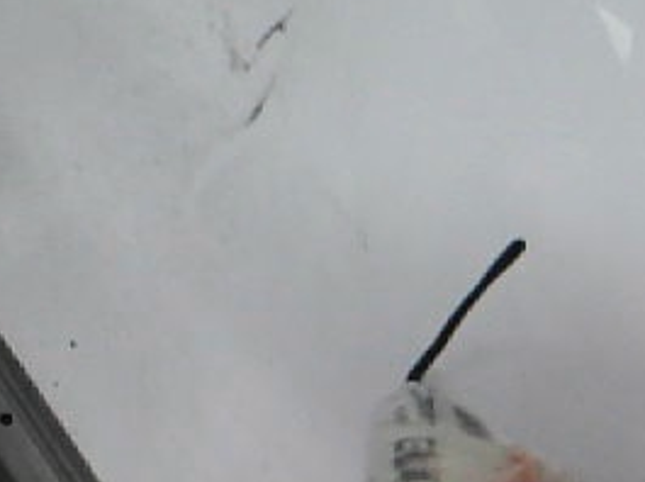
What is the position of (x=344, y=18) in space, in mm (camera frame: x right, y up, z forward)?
(4, 41, 221)

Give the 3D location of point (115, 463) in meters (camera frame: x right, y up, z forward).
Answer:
(-0.045, -0.049, 0.266)

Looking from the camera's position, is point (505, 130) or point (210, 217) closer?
point (505, 130)

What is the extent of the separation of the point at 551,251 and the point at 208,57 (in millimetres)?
89

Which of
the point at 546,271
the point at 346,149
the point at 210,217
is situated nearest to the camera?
the point at 546,271

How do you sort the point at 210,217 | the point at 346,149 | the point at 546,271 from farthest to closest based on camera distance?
the point at 210,217 > the point at 346,149 > the point at 546,271

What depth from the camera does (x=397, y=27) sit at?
213 mm

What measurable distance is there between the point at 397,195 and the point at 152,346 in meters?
0.073

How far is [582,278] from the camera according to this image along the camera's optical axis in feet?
0.617

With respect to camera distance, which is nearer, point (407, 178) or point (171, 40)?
point (407, 178)

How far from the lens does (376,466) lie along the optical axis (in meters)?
0.134

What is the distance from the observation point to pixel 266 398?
0.235 metres

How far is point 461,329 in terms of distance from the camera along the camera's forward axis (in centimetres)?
20.4

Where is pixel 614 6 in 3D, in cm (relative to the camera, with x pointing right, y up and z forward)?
(4.6, 3.7, 18.4)

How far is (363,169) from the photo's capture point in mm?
218

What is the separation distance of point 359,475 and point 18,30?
0.139 m

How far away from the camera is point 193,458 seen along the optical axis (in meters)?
0.249

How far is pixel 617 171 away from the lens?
184mm

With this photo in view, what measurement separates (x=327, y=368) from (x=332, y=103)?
0.163 feet

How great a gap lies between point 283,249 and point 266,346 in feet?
0.065

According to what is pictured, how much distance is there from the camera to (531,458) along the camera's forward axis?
18.6 centimetres

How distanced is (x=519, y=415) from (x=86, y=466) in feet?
0.383
